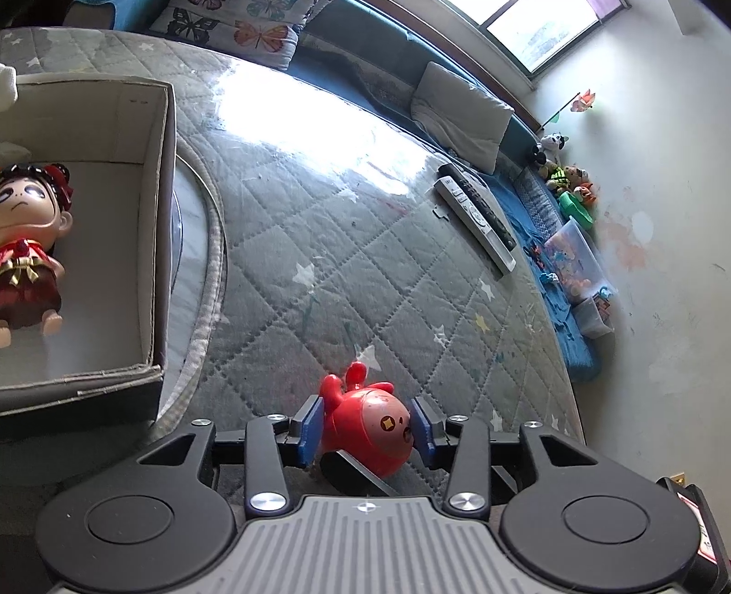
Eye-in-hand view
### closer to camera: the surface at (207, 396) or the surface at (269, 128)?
surface at (207, 396)

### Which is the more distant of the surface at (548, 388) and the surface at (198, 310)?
surface at (548, 388)

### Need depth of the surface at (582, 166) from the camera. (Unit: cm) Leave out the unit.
179.7

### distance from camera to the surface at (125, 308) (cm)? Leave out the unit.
14.9

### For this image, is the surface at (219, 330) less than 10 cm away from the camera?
no

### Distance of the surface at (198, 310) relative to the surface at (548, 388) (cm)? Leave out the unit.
38.7

